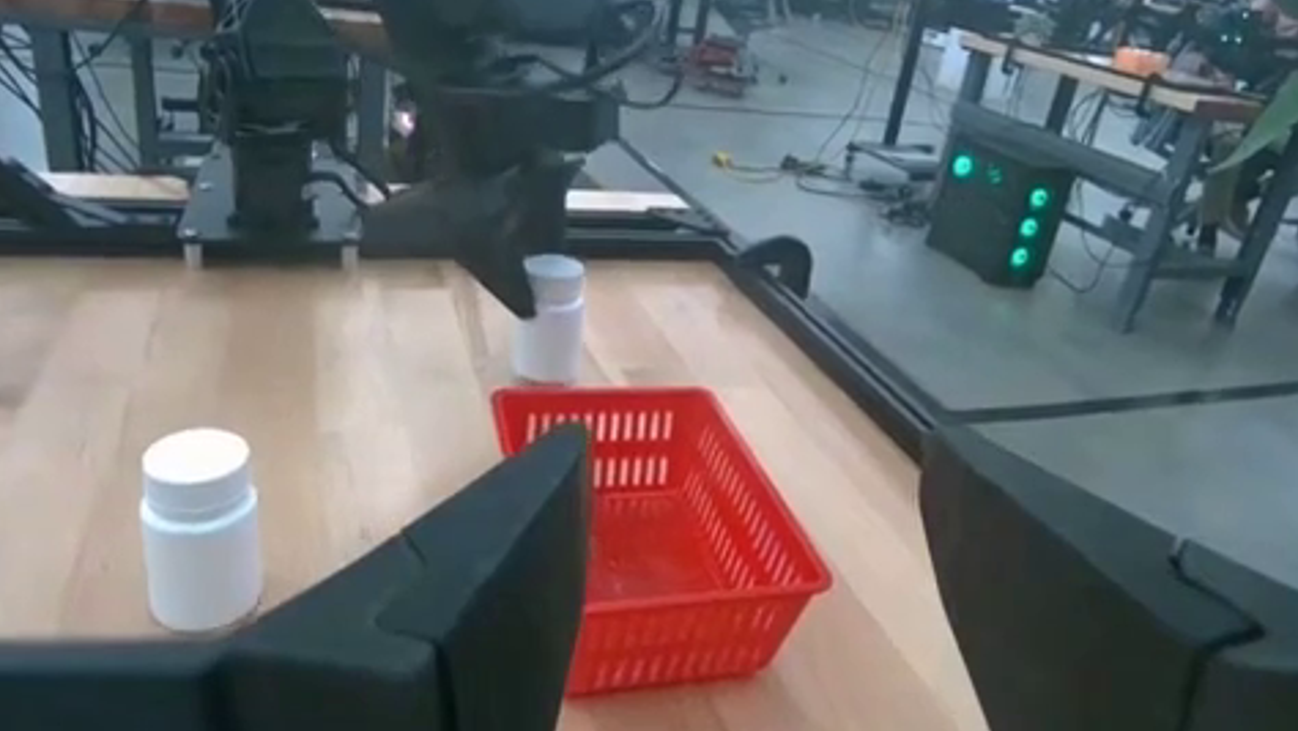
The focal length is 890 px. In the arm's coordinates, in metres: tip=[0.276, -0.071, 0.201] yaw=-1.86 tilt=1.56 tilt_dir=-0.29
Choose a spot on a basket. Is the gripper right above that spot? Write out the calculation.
Basket: at (661, 521)
Going straight down, the gripper lands: below the picture
Offset right in the picture: about 0.011 m
Offset up in the picture: about 0.284 m
Picture right, in the arm's axes = (cos(yaw), sin(yaw)) = (cos(-1.86), sin(-1.86)) = (-0.285, -0.958)
Picture up, in the arm's axes = (-sin(yaw), cos(yaw)) = (0.958, -0.285)
Move = offset right * picture right + offset up * picture up = 0.011 * (-0.285, -0.958) + 0.284 * (0.958, -0.285) = (0.269, -0.091) m
New position = tip + move = (0.276, -0.071) + (0.269, -0.091) = (0.545, -0.162) m
Distance to move = sqrt(0.269^2 + (-0.091)^2) = 0.284 m
Lined up (within 0.02 m)? 0.284 >= 0.02, so no
